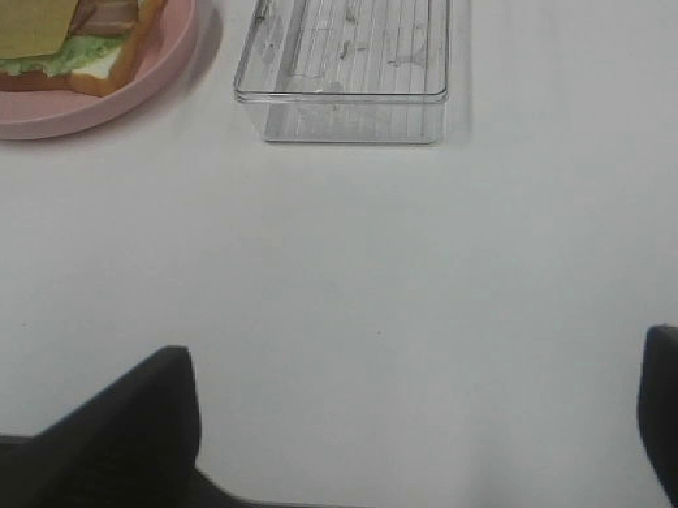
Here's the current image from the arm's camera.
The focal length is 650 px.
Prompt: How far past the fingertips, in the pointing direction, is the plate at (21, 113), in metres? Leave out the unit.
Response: 0.348

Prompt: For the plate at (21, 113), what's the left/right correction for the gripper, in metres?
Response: left 0.256

